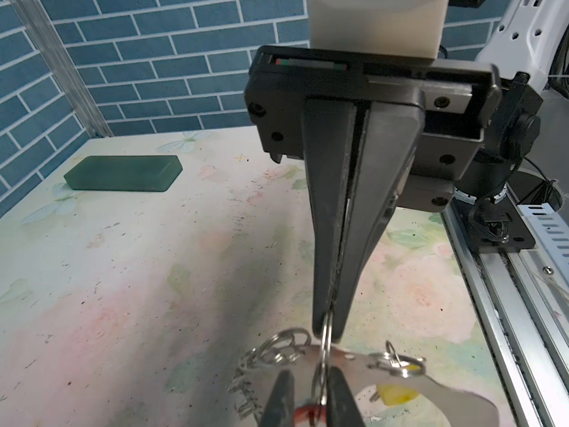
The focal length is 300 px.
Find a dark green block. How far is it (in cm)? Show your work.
Location: (102, 173)
Edge pixels: (65, 173), (179, 173)
Apparent size = 179 - 65 = 114 px
True size ≈ 20.8 cm
Distance from the camera = focal length * true size / apparent size = 300 * 20.8 / 114 = 54.7 cm
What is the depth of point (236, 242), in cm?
41.1
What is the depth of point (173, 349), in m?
0.314
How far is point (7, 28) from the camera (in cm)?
55.6
